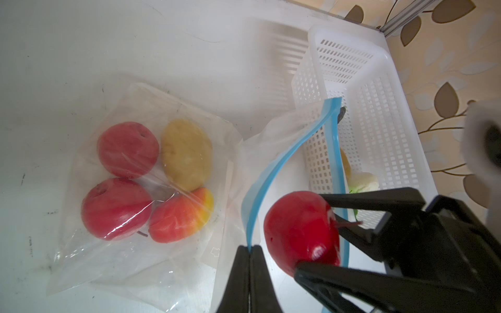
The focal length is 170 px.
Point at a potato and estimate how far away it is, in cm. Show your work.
Location: (186, 145)
Edges: (186, 119), (186, 191)
Apparent size = 191 − 119 = 72 px
Real size ≈ 9.0 cm
Distance = focal length × real size / apparent size = 170 × 9.0 / 72 = 21.2 cm
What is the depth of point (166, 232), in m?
0.20
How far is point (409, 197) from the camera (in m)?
0.13
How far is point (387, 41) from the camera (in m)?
0.72
